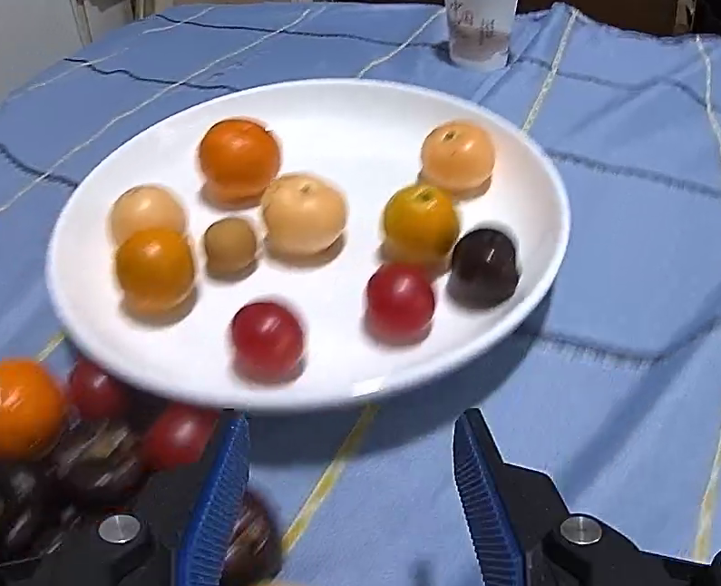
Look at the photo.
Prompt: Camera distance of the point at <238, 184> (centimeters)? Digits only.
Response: 29.1

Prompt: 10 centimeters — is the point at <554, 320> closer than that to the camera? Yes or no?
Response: no

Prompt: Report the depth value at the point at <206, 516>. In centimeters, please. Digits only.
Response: 8.5

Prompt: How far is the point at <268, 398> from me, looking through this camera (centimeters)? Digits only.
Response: 17.7

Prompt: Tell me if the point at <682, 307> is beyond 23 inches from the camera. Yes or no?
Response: no

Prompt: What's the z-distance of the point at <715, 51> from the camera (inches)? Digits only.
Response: 18.8

